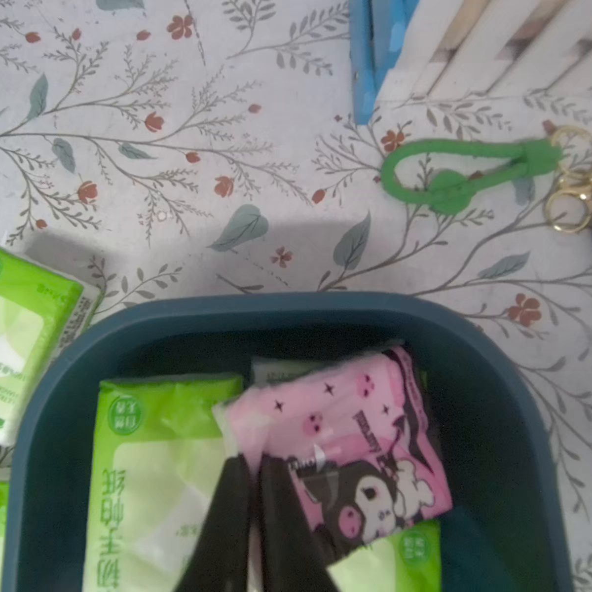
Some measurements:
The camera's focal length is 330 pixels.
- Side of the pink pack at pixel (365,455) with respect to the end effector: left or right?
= right
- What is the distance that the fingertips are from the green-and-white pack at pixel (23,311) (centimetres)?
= 12.5
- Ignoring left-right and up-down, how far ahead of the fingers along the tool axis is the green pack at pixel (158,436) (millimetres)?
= 13
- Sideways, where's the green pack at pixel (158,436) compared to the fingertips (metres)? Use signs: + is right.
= -0.032
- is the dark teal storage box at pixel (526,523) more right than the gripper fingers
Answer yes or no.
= Yes
